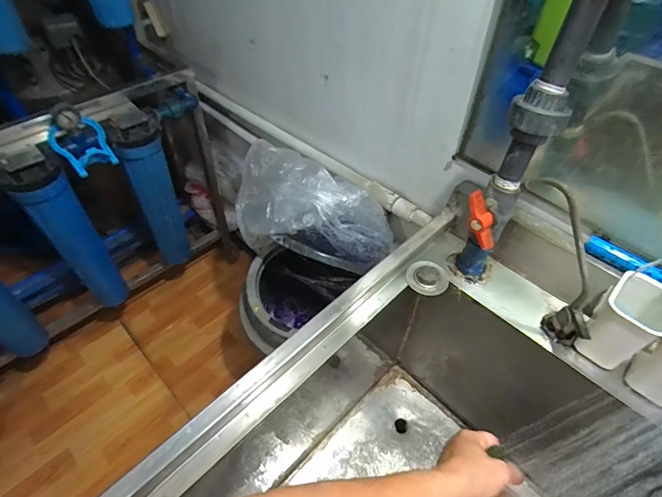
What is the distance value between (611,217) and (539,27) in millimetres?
320

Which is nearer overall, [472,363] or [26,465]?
[472,363]

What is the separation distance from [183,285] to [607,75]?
1.757 metres

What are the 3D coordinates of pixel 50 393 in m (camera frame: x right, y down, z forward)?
(-1.068, 0.551, 1.497)

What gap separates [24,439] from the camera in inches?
52.93

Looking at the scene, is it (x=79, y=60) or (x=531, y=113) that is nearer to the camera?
(x=531, y=113)

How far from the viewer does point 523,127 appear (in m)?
0.496

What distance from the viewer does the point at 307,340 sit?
1.822ft

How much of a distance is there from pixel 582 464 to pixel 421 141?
62.3 centimetres

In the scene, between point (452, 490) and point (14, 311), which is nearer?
point (452, 490)

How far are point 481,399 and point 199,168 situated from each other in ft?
4.314

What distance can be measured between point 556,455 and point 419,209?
52.8cm

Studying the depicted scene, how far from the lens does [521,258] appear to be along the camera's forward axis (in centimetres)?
68.0

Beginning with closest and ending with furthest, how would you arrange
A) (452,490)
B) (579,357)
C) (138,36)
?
(452,490) → (579,357) → (138,36)

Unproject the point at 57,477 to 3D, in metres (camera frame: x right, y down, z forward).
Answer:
(-0.905, 0.757, 1.300)

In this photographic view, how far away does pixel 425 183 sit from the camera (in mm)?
861

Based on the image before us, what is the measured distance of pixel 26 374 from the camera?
153.4 centimetres

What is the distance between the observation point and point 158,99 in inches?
45.21

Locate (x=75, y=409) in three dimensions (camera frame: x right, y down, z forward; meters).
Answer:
(-0.938, 0.592, 1.446)

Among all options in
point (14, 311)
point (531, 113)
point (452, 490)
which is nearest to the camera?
point (452, 490)

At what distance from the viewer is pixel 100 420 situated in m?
1.419

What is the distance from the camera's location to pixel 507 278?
0.674 m

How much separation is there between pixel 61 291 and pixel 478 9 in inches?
68.80
